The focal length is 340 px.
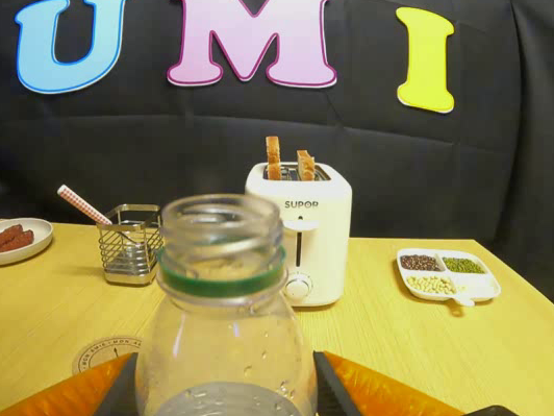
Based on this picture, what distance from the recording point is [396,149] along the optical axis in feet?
2.268

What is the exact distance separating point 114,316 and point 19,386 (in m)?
0.147

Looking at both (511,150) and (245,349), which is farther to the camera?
(511,150)

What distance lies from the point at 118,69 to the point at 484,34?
2.872 ft

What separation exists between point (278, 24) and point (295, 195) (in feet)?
1.567

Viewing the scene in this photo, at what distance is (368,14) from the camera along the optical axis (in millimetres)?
605

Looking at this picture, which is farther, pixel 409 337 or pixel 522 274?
pixel 522 274

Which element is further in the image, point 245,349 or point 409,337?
point 409,337

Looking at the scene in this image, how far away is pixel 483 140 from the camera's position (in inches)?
27.70

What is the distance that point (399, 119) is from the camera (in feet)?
2.213

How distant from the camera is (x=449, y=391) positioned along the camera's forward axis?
0.236 m

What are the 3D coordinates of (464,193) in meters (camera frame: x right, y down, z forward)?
(0.454, -0.045, 0.734)

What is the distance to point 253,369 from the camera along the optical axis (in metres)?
0.098

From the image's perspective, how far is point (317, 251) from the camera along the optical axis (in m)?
0.366

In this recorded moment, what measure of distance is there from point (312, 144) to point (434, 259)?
34.4 cm

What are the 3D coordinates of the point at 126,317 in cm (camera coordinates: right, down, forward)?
(-16.2, 13.6, 32.8)

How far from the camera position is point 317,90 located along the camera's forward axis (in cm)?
64.4

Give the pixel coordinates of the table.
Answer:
(529, 378)
